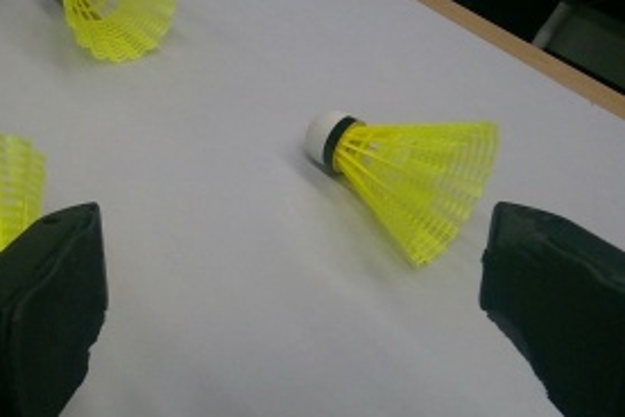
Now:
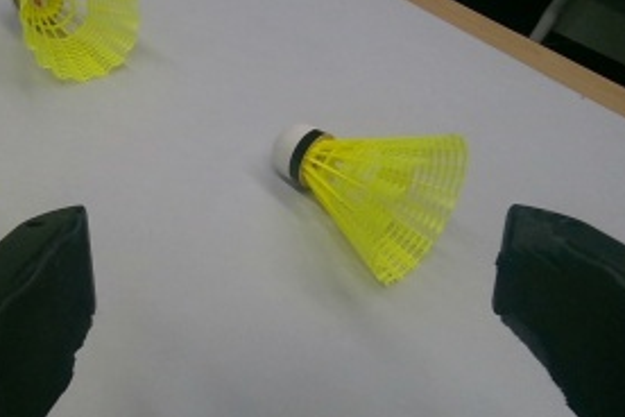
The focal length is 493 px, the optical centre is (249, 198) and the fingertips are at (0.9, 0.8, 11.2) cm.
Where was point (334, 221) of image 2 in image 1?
[367, 205]
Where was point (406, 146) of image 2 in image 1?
[441, 133]
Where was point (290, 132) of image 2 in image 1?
[324, 118]
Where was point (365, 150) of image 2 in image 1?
[401, 136]
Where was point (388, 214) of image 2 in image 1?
[418, 200]
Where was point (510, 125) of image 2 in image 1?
[526, 126]
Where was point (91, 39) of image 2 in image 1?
[125, 22]
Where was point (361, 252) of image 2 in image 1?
[393, 234]
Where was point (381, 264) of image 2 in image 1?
[412, 246]
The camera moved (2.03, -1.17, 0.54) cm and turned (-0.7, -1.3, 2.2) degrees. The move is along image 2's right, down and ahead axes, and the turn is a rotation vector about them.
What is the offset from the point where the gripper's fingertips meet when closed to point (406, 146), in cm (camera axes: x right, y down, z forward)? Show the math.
Match in image 1: (441, 133)
Lens distortion: small
With the camera's turn undone = (441, 133) rotated by (0.7, 1.3, -2.2) degrees = (452, 119)
Disparity in x = 452 - 406 = 46 px
Pixels from centre = 452 - 249 = 203 px
Depth = (focal length * move right - pixels from centre * move ahead) / disparity = (493 * 2.03 - 203 * 0.54) / 46 = (1000.79 - 109.62) / 46 = 891.17 / 46 = 19.4 cm
Right of the camera = (x - centre x) * depth / focal length = (406 - 249) * 19.4 / 493 = 6.2 cm
Down from the camera = (y - centre y) * depth / focal length = (146 - 198) * 19.4 / 493 = -2.0 cm
From the fingertips = (right, down, depth) - fingertips = (6.2, -2.0, 19.4) - (0.9, 0.8, 11.2) = (5.3, -2.8, 8.2) cm
Between the fingers? no
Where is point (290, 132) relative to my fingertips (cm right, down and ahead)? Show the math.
Match in image 1: (324, 118)
Lens distortion: small
With the camera's turn undone = (324, 118) rotated by (0.7, 1.3, -2.2) degrees = (332, 108)
Disparity in x = 332 - 290 = 42 px
Pixels from centre = 332 - 249 = 83 px
Depth = (focal length * move right - pixels from centre * move ahead) / disparity = (493 * 2.03 - 83 * 0.54) / 42 = (1000.79 - 44.82) / 42 = 955.97 / 42 = 22.8 cm
Right of the camera = (x - centre x) * depth / focal length = (290 - 249) * 22.8 / 493 = 1.9 cm
Down from the camera = (y - centre y) * depth / focal length = (132 - 198) * 22.8 / 493 = -3.1 cm
From the fingertips = (right, down, depth) - fingertips = (1.9, -3.1, 22.8) - (0.9, 0.8, 11.2) = (1.0, -3.9, 11.6) cm
Between the fingers? no
